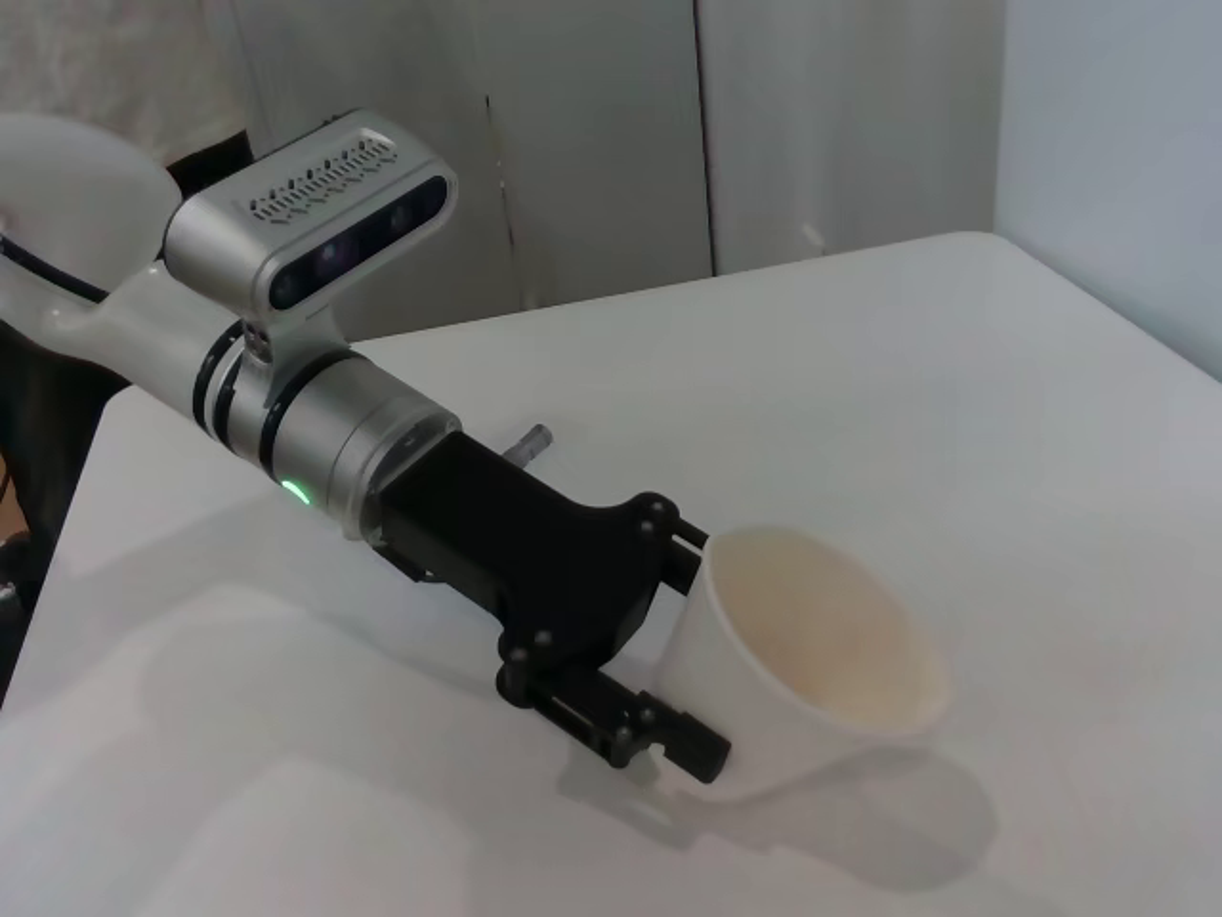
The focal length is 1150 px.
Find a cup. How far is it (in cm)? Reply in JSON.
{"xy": [795, 658], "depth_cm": 41.2}
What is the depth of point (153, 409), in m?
0.705
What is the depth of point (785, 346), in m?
0.710
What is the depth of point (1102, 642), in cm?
46.8
